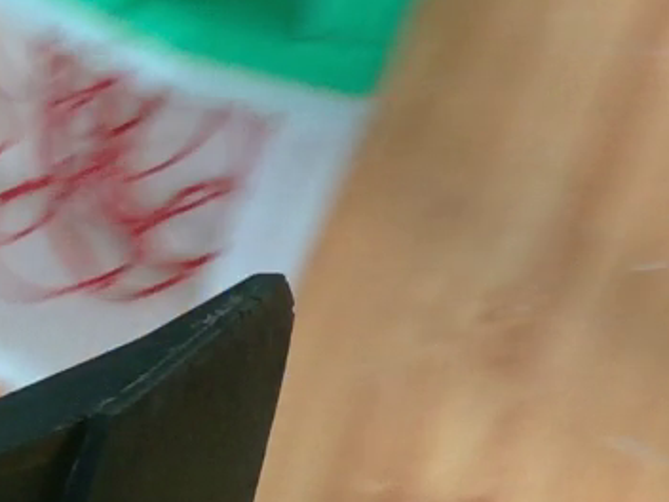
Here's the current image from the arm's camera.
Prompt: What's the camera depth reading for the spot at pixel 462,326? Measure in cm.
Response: around 30.1cm

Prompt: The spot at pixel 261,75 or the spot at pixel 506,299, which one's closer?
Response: the spot at pixel 261,75

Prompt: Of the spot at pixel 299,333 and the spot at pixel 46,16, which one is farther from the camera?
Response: the spot at pixel 299,333

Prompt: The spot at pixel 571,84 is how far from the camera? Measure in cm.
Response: around 26.2cm

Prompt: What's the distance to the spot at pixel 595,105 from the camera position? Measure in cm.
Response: around 26.1cm

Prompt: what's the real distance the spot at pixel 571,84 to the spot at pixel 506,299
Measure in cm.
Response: around 8.0cm

